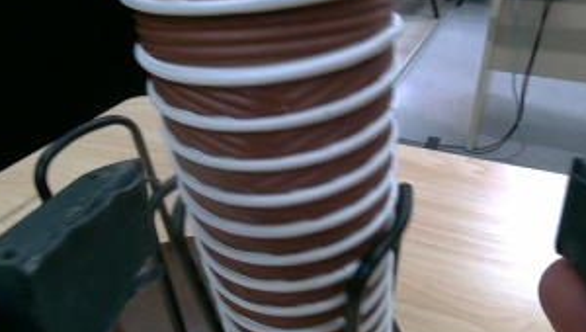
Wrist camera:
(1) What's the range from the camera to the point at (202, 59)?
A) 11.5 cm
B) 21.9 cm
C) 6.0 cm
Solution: A)
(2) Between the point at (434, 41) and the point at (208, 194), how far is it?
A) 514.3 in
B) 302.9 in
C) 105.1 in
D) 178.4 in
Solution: C)
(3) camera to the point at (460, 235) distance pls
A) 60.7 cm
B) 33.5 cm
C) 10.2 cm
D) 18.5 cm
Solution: B)
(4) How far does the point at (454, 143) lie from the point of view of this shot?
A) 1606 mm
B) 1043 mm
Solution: A)
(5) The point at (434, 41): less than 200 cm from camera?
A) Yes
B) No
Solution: B)
